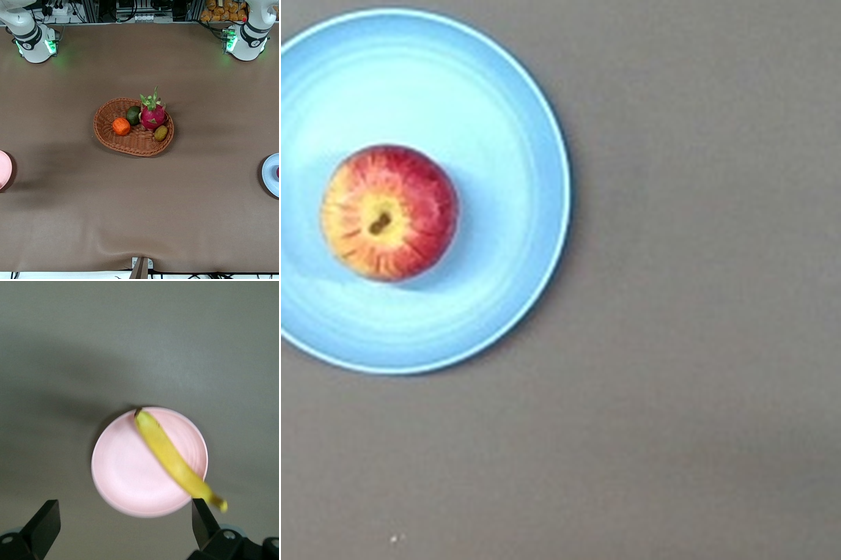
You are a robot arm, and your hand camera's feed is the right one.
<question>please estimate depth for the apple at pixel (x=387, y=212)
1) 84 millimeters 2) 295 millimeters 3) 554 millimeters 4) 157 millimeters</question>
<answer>3) 554 millimeters</answer>
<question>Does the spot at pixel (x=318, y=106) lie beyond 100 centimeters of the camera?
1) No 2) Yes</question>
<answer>1) No</answer>
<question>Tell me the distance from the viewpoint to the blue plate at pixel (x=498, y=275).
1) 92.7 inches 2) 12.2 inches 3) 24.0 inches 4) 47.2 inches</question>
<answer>3) 24.0 inches</answer>
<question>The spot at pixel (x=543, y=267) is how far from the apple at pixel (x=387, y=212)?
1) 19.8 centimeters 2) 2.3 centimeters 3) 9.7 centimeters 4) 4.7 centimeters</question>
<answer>3) 9.7 centimeters</answer>
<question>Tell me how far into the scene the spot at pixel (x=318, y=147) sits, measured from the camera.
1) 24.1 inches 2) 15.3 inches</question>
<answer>1) 24.1 inches</answer>
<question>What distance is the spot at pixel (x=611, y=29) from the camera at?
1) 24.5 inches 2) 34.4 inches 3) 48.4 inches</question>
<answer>1) 24.5 inches</answer>
